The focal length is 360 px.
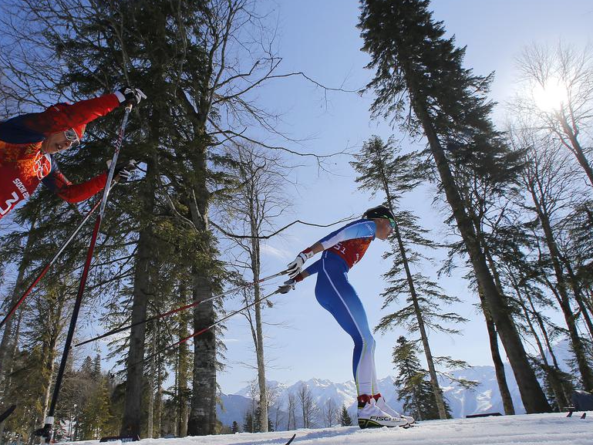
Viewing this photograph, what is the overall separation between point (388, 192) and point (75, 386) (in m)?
20.4

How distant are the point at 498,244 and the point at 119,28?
11.9 m

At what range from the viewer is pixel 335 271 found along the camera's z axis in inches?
146

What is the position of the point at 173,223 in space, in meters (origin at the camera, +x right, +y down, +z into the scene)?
(-2.49, 0.02, 6.74)

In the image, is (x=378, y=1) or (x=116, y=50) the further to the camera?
(x=378, y=1)

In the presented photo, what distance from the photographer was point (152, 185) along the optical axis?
6.81 meters

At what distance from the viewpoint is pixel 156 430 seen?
19431 mm

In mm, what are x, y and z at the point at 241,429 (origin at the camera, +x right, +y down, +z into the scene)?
(-7365, 26959, 44033)

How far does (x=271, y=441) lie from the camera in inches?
88.4

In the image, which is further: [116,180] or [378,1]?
[378,1]

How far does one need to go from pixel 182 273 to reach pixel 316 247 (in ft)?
12.3

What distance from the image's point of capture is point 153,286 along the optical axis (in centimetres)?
654

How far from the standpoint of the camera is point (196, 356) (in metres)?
6.26

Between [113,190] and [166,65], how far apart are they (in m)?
2.52

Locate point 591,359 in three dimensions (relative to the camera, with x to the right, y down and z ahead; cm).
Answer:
(1081, 524, 1542)

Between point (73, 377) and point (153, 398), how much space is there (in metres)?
7.43

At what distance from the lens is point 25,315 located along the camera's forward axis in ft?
38.1

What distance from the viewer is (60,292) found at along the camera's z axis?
270 inches

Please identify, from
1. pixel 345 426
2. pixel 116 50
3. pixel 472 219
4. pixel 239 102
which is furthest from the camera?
pixel 472 219

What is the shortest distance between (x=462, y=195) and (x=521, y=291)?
16.5 feet

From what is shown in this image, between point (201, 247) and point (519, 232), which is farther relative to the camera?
point (519, 232)

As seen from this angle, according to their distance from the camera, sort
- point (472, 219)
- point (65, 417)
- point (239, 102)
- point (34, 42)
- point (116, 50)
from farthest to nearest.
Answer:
1. point (65, 417)
2. point (472, 219)
3. point (239, 102)
4. point (116, 50)
5. point (34, 42)

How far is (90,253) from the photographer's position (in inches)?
97.8
